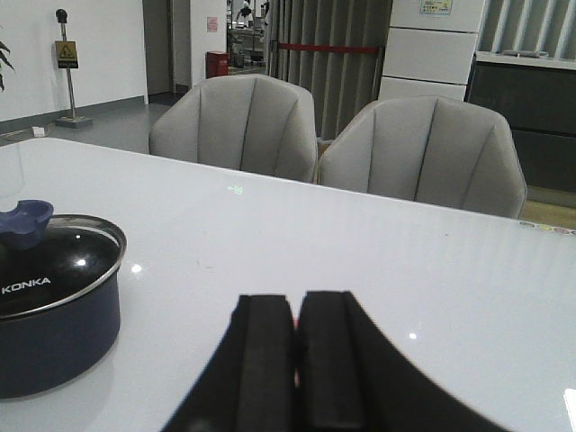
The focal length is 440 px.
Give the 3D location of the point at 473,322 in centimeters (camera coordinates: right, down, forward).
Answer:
(22.5, 14.0, 53.4)

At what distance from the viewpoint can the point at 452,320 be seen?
1.748 ft

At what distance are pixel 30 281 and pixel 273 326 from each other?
349 millimetres

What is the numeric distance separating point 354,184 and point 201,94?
1.663 feet

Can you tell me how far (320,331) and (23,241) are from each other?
1.219 ft

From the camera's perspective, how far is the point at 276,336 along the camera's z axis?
9.9 centimetres

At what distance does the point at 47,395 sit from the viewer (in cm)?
38.9

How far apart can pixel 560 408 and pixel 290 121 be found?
0.913 metres

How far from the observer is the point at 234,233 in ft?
2.319

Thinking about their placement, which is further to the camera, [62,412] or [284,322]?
[62,412]

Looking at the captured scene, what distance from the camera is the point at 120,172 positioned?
3.075 ft

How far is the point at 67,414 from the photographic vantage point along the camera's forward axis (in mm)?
374

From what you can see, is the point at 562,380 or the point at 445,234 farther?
the point at 445,234

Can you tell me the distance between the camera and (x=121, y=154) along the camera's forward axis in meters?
1.048

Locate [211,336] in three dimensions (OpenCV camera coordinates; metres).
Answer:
(-0.079, 0.140, 0.478)

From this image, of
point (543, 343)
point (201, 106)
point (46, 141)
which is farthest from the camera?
point (201, 106)

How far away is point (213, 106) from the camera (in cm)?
127.0

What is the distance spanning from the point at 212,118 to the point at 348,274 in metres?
0.799

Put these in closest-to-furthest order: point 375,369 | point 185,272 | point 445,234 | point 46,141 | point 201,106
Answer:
point 375,369, point 185,272, point 445,234, point 46,141, point 201,106

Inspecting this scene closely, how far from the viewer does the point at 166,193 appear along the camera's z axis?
84.4 cm

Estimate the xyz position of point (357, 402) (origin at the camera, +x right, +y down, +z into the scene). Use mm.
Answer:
(13, 36, 82)

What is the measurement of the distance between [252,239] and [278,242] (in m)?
0.041

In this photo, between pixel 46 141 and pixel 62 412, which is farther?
pixel 46 141
